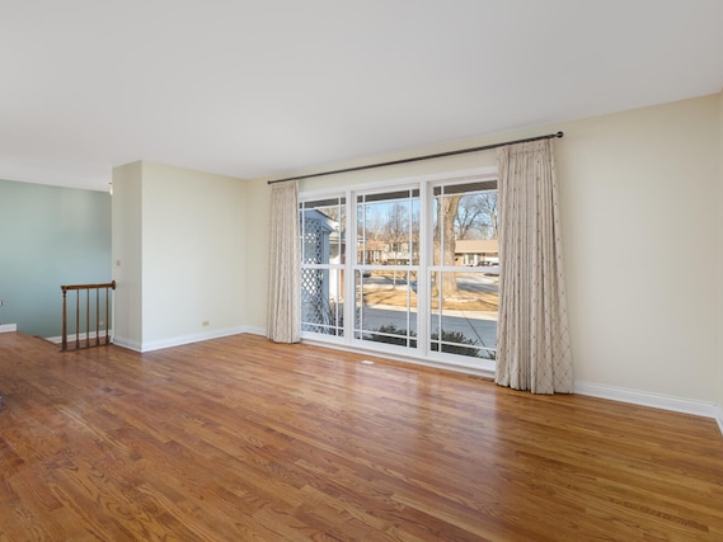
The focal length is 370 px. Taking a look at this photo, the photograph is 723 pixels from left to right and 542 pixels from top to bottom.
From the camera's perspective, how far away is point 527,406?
323 cm

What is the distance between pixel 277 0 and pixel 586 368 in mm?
3746

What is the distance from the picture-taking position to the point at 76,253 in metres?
6.92

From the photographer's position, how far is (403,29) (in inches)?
83.1

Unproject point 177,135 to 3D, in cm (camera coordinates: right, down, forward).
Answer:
(-194, -143, 380)

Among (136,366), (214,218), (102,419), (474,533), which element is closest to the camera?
(474,533)

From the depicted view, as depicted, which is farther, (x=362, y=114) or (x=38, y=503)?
(x=362, y=114)

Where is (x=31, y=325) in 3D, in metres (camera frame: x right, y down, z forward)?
(-5.94, 0.98, 6.38)

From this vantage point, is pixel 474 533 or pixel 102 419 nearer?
pixel 474 533

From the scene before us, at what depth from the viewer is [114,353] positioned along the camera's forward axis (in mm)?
4708

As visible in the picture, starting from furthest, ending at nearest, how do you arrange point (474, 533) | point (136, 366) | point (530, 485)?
point (136, 366)
point (530, 485)
point (474, 533)

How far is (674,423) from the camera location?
9.61 ft

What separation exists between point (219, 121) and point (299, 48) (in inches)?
59.5

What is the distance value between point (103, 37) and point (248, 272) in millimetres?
4322

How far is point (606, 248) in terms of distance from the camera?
11.2 feet

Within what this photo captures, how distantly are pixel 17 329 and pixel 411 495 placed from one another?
7.51 meters

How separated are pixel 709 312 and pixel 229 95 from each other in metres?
4.14

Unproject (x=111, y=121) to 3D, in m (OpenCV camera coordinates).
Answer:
(-2.35, -1.41, 3.37)

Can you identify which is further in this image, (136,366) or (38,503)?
(136,366)

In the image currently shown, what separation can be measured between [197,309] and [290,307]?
1421 millimetres

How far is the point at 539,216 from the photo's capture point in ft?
11.7

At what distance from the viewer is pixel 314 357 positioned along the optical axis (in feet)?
15.5

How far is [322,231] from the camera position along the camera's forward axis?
550 centimetres
